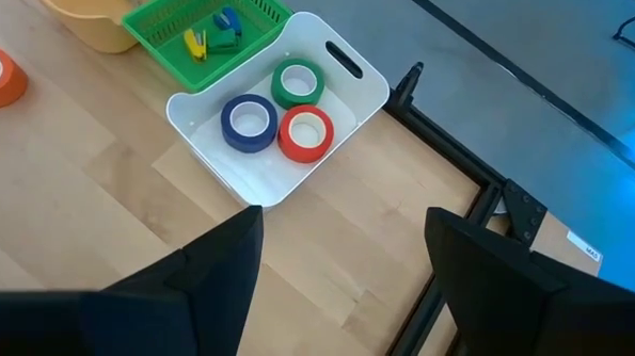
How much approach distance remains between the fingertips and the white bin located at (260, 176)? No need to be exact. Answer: 258mm
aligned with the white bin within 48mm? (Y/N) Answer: N
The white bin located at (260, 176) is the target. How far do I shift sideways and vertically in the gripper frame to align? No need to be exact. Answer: left by 71mm, down by 93mm
